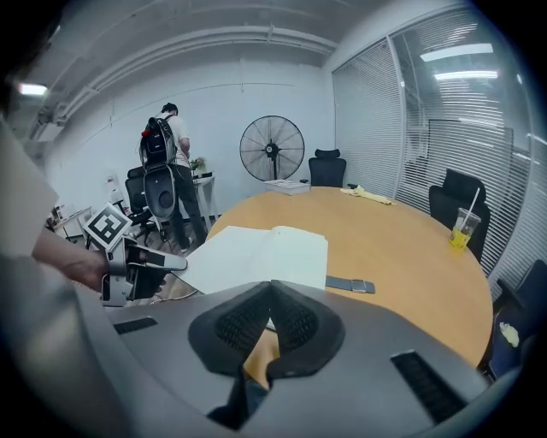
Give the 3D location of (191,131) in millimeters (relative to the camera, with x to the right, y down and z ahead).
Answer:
(-1187, -1237, 1511)

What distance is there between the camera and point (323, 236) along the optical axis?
305 mm

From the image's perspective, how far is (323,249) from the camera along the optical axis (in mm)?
261

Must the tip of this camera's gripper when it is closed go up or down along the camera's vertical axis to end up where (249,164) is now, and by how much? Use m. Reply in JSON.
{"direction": "up", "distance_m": 0.660}

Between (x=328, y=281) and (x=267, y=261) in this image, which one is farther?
(x=267, y=261)

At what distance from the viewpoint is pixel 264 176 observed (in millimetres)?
1568

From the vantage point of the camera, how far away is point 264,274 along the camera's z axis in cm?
20.4

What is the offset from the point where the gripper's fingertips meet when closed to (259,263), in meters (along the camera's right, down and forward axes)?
(-0.017, 0.035, 0.120)

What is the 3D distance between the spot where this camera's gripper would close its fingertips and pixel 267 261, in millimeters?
125

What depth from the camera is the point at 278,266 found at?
21.7 cm

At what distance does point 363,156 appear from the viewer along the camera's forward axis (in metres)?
1.257

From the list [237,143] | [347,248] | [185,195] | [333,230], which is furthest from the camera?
[237,143]

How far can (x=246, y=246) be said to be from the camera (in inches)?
11.27

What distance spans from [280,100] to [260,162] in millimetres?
1120

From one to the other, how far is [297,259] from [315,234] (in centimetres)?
9.7

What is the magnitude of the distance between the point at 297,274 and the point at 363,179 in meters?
1.619

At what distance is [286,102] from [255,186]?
55.35 inches

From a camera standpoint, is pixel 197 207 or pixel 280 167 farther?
pixel 280 167

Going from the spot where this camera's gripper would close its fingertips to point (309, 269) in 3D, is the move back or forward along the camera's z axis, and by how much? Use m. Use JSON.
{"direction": "forward", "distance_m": 0.107}

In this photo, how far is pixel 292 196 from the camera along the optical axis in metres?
0.649

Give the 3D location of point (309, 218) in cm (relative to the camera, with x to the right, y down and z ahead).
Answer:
(12.2, 1.0, 41.6)

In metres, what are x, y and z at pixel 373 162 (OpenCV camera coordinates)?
(1.099, -0.586, 1.145)

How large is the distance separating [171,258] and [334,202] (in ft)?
2.006

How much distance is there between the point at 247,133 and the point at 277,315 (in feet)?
5.373

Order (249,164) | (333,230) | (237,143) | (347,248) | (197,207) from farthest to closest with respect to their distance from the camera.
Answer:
(237,143)
(249,164)
(197,207)
(333,230)
(347,248)

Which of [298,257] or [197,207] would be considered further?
[197,207]

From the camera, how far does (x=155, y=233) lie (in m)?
1.715
